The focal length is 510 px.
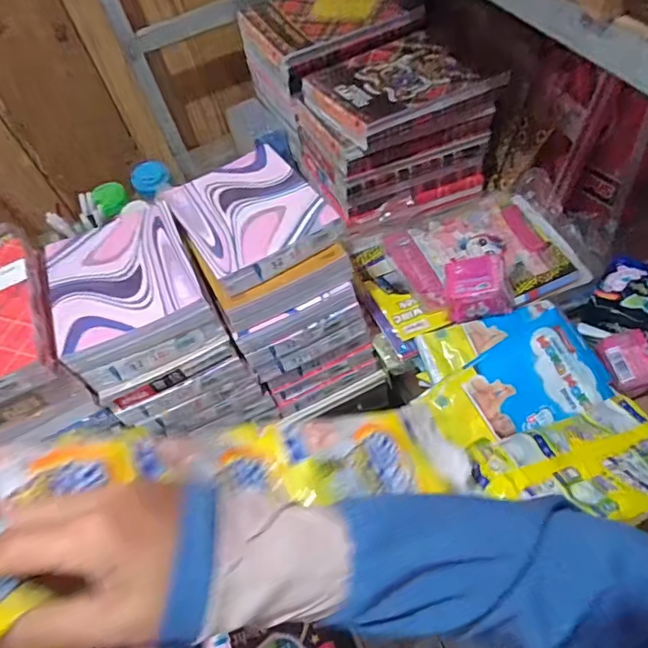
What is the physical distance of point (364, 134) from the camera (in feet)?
2.40

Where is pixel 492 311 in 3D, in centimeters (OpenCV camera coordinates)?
(22.8, -1.3, 68.2)

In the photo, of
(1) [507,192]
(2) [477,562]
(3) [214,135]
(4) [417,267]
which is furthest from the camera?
(3) [214,135]

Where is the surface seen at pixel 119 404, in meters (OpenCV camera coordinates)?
(-0.237, 0.099, 0.608)

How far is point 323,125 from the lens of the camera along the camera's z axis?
81.2 cm

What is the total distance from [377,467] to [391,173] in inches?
20.48

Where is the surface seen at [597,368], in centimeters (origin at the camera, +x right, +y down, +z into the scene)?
(34.2, 5.7, 61.3)

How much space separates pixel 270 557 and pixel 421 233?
67.3cm

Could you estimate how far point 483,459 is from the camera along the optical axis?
480 millimetres

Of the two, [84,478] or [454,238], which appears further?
[454,238]

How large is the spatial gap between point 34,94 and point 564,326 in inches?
37.73

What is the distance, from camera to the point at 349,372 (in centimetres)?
74.7

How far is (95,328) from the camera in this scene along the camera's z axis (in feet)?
1.88

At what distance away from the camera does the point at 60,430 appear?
0.60 m

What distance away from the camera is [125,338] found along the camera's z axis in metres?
0.57

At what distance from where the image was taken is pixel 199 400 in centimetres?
66.6

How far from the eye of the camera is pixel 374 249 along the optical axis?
0.81 m

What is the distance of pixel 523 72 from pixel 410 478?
0.68 meters

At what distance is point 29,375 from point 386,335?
43.2cm

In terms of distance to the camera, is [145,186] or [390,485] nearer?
[390,485]

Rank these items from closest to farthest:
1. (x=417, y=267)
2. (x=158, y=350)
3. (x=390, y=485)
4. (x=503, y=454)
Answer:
(x=390, y=485) → (x=503, y=454) → (x=158, y=350) → (x=417, y=267)

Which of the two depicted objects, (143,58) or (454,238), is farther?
(143,58)

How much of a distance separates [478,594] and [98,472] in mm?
224
